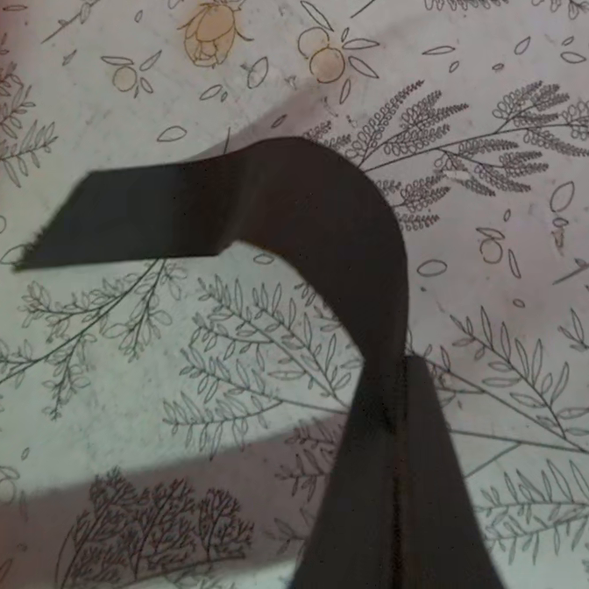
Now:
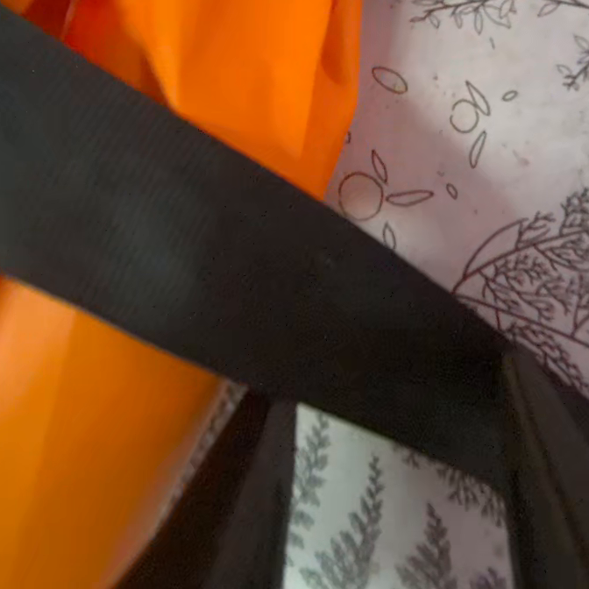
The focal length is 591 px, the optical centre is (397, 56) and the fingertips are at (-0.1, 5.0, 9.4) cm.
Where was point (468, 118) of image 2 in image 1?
[9, 490]
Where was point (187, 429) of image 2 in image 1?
out of view
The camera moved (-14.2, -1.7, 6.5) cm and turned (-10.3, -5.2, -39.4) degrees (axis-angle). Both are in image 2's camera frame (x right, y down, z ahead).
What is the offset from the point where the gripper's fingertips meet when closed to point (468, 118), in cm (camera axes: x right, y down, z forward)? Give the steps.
Same point in image 1: (9, 490)
Lens distortion: small
Without the rotation = (9, 490) rotated by (10.3, 5.2, 39.4) degrees = (-28, 57)
Parallax in x = -28 - 468 = -496 px
Pixels from centre = -28 - 397 = -425 px
Depth = (focal length · move right - pixels from centre · move ahead) / parallax = (591 · (-14.2) - (-425) · 6.5) / (-496) = (-8392.2 - (-2762.5)) / (-496) = -5629.7 / (-496) = 11.4 cm
Right of the camera = (x - centre x) · depth / focal length = (468 - 397) · 11.4 / 591 = 1.4 cm
Down from the camera = (y - centre y) · depth / focal length = (118 - 56) · 11.4 / 591 = 1.2 cm
From the fingertips = (right, down, depth) - fingertips = (1.4, 1.2, 11.4) - (-0.1, 5.0, 9.4) = (1.5, -3.8, 2.0) cm
Between the fingers? no
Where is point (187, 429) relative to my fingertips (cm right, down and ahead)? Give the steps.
Same point in image 1: out of view, so can't triangulate
Estimated depth ≈ 8.5 cm
Right of the camera ≈ -3.0 cm
Down from the camera ≈ 5.0 cm
From the fingertips = (right, down, depth) - fingertips = (-3.0, 5.0, 8.5) - (-0.1, 5.0, 9.4) = (-2.9, 0.0, -0.9) cm
Between the fingers? maybe
